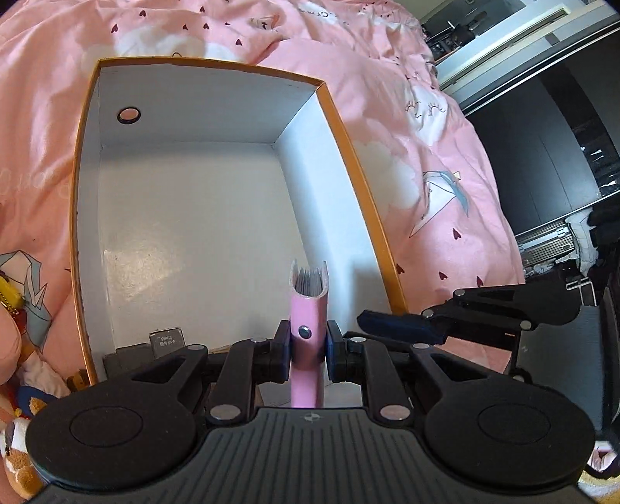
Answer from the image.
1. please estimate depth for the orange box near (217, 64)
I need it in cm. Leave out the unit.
19.4
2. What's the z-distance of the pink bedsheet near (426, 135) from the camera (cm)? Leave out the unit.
56.0
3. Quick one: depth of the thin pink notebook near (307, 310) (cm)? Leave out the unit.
11.7
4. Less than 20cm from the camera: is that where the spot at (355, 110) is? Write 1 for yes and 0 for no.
0
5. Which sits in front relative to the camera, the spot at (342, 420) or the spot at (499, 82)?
spot at (342, 420)
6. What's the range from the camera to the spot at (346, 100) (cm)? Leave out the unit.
35.4
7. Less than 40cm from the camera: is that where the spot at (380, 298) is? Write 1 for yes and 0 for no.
1
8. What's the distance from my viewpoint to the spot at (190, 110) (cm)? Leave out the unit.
23.8
